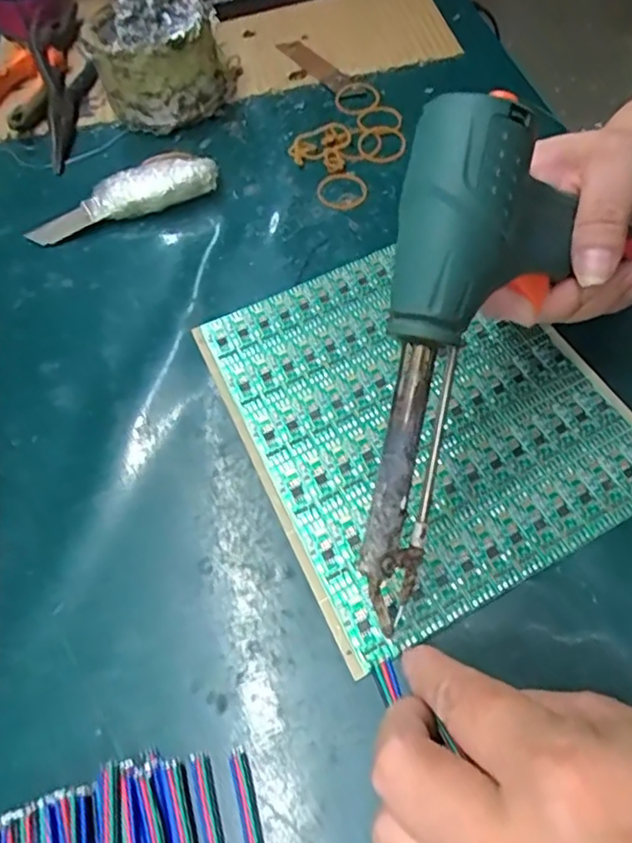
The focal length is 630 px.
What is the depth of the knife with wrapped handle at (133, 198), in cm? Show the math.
Edges: (24, 237), (217, 165)
Actual span ≈ 12.7 cm
Apparent span = √((217 − 24)² + (237 − 165)²) = 206 px
Distance from the camera = focal length × actual span ÷ apparent span = 630 × 12.7 ÷ 206 = 38.8 cm
